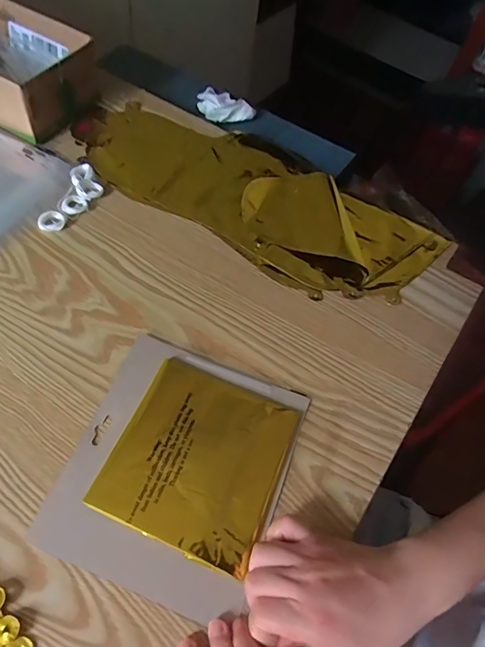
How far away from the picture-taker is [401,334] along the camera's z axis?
45.5cm

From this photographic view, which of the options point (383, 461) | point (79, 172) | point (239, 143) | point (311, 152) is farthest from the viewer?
point (311, 152)

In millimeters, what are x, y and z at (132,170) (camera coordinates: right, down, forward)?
(-130, -178, 543)

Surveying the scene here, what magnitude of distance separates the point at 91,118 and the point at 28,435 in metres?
0.431

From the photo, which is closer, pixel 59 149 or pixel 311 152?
pixel 59 149

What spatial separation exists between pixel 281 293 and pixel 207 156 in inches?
8.25

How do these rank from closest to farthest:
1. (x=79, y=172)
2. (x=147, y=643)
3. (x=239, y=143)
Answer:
(x=147, y=643) → (x=79, y=172) → (x=239, y=143)

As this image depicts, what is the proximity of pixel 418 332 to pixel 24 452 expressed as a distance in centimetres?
37.7

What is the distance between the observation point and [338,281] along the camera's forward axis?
0.484 meters

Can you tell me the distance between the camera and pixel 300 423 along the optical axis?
1.270 feet

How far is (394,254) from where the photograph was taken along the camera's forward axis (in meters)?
0.516

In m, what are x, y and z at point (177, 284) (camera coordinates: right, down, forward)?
(-0.066, -0.038, 0.459)

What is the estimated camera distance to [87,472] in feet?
1.117

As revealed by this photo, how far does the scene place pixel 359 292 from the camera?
47.9cm

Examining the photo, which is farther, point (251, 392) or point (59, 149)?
point (59, 149)

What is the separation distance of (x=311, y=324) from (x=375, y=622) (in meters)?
0.256

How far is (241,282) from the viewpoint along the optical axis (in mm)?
470

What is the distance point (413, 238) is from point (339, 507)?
1.043 feet

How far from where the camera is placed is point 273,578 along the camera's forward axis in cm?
28.4

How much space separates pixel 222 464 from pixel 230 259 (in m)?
0.223

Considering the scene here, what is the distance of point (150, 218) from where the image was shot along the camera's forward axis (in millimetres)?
506

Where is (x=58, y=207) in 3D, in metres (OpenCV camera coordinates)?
(-0.201, -0.125, 0.494)

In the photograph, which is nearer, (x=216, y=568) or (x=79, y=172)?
(x=216, y=568)
